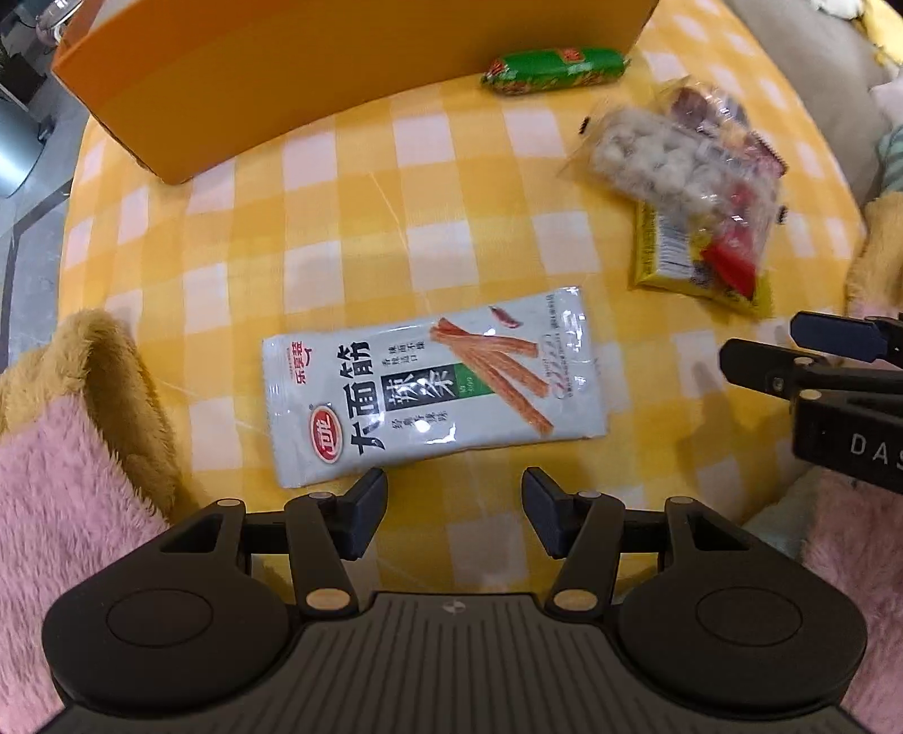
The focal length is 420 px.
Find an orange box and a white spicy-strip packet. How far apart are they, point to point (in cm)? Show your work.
Orange box: at (189, 82), depth: about 11.9 cm
White spicy-strip packet: at (506, 373), depth: about 16.4 cm
Difference in the image plane: about 18.1 cm
Depth difference = 16.4 - 11.9 = 4.5 cm
Distance = sqrt(difference in the image plane^2 + depth difference^2) = sqrt(18.1^2 + 4.5^2) = 18.7 cm
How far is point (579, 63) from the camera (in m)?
0.17
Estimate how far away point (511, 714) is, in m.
0.04
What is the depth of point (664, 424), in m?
0.17
